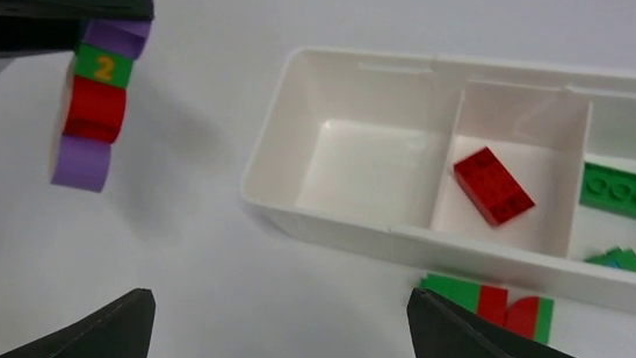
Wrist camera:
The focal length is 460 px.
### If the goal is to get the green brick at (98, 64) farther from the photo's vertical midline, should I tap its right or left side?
right

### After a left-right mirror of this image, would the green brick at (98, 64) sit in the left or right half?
right

